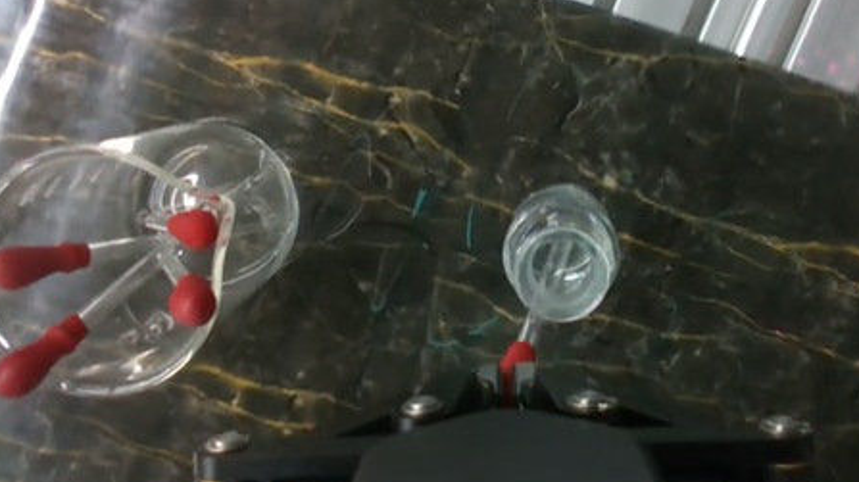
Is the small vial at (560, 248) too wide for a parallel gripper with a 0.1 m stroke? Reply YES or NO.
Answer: NO
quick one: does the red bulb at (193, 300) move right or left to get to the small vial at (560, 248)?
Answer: Right
